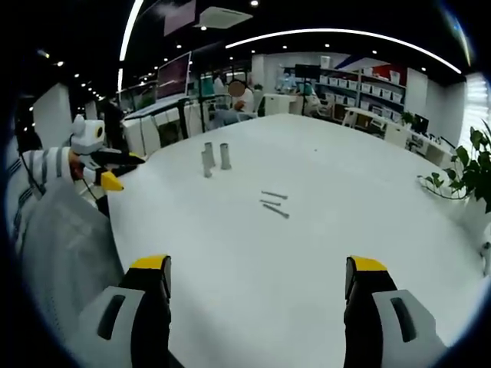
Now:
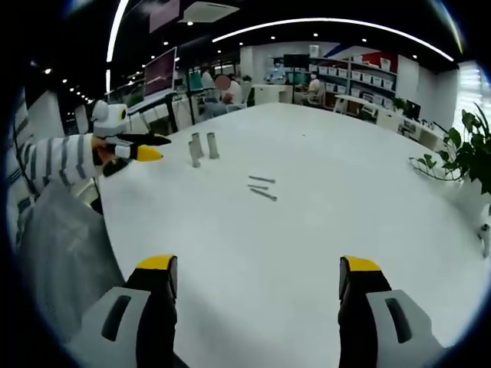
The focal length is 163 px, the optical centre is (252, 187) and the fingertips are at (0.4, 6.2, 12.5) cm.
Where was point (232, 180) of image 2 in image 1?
[243, 193]
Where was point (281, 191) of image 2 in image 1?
[294, 208]
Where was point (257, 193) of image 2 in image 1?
[269, 209]
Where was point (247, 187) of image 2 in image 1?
[259, 202]
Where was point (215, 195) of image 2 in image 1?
[226, 208]
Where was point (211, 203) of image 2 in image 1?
[222, 216]
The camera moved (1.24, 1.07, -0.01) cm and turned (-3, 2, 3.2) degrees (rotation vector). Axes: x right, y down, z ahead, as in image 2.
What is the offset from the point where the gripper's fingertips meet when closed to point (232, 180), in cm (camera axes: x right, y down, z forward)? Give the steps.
In image 1: (243, 193)
Lens distortion: small
Without the rotation = (243, 193) rotated by (3, -2, -3.2) degrees = (237, 185)
Disparity in x = 237 - 232 = 5 px, too small to triangulate
Depth by eye: about 32.0 cm
Right of the camera: about -4.1 cm
Down from the camera: about -1.4 cm
Offset = (right, down, depth) - fingertips = (-4.1, -1.4, 32.0) - (0.4, 6.2, 12.5) = (-4.5, -7.6, 19.5) cm
If I closed now, would that point be between the fingertips? no
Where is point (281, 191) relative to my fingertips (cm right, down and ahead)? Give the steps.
In image 1: (294, 208)
Lens distortion: small
Without the rotation = (294, 208) rotated by (3, -2, -3.2) degrees = (289, 197)
Disparity in x = 289 - 281 = 8 px, too small to triangulate
Depth by eye: about 28.9 cm
Right of the camera = (x - centre x) * depth / focal length = (281 - 252) * 28.9 / 163 = 5.1 cm
Down from the camera = (y - centre y) * depth / focal length = (191 - 187) * 28.9 / 163 = 0.7 cm
Offset = (right, down, depth) - fingertips = (5.1, 0.7, 28.9) - (0.4, 6.2, 12.5) = (4.7, -5.5, 16.4) cm
If I closed now, would that point be between the fingertips? no
